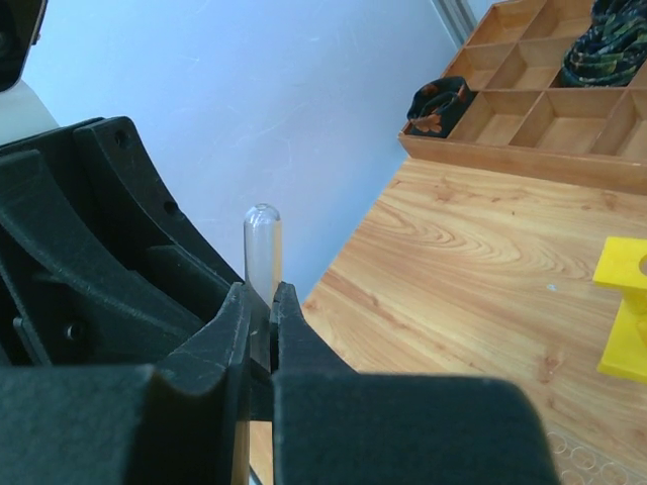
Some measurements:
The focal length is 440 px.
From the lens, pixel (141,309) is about thirteen centimetres away.
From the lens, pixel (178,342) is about thirteen centimetres away.
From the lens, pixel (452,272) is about fifty-two centimetres away.
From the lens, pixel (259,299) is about fourteen centimetres away.
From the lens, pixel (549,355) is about forty-one centimetres away.
